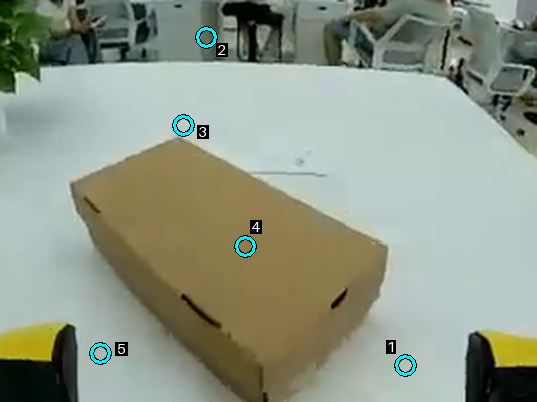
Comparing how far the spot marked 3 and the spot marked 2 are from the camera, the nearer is the spot marked 3.
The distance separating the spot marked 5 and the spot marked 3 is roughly 50 centimetres.
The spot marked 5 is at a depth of 32 centimetres.
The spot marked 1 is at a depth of 32 centimetres.
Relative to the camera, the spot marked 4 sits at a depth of 32 centimetres.
